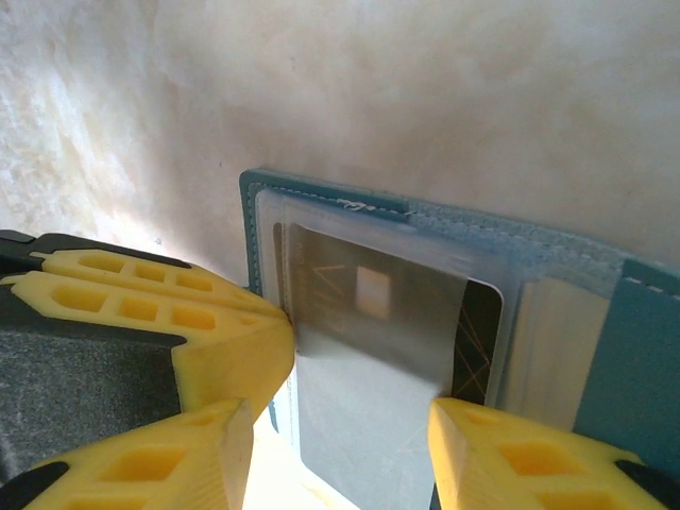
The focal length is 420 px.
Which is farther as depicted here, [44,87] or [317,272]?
[44,87]

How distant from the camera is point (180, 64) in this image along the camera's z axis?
13.3cm

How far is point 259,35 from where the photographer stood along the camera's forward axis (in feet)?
0.348

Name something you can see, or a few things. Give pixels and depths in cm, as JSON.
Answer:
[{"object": "grey credit card", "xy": [405, 350], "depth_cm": 10.1}]

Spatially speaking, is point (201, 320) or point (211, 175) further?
point (211, 175)

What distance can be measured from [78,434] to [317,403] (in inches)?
2.76

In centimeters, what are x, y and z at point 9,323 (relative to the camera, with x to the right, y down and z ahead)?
(-6.0, 1.2, 7.4)

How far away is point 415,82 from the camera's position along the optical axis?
8.2 cm

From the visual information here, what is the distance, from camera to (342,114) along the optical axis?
0.317ft

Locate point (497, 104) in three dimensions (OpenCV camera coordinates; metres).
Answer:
(0.028, -0.027, 0.073)

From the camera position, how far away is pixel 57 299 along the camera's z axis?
9.0 cm

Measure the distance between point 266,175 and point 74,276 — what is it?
0.056 metres

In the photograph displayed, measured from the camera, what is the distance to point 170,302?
0.340ft

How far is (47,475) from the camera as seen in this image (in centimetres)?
6.1

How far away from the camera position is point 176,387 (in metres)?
0.086

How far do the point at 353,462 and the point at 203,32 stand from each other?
13.9 centimetres

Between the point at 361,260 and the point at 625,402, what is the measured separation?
5.9cm

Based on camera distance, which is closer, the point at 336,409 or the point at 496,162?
the point at 496,162
